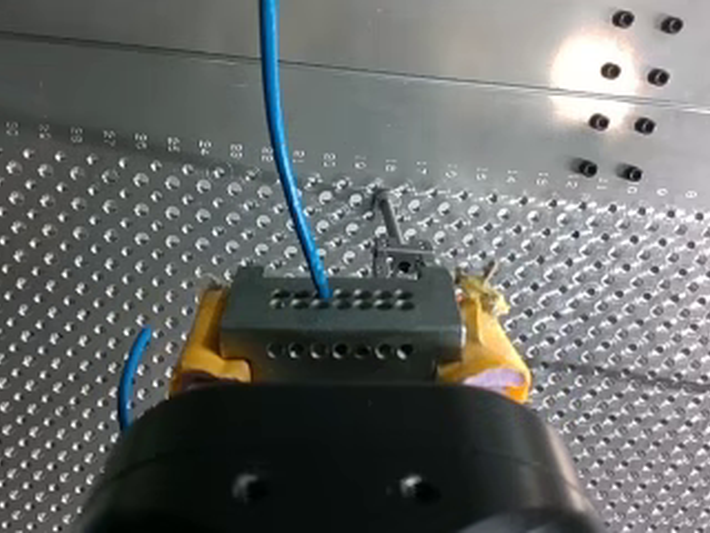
Along the viewing direction, how far away is point (27, 45)? [millimetres] No need to be exact. Leave out the unit.

395

Along the viewing direction, how far away is point (657, 220)? [millimetres] No need to be exact. Leave out the unit.

452

Along the viewing direction, how far away is point (282, 267)? [millimetres] No need to be exact. Leave out the unit.

454

Along the viewing direction, how far away is point (569, 318)? [millimetres] No need to be exact. Leave out the unit.

476

Along the viewing direction, how far away is point (702, 272)? [millimetres] No need to be exact. Leave out the unit.

467

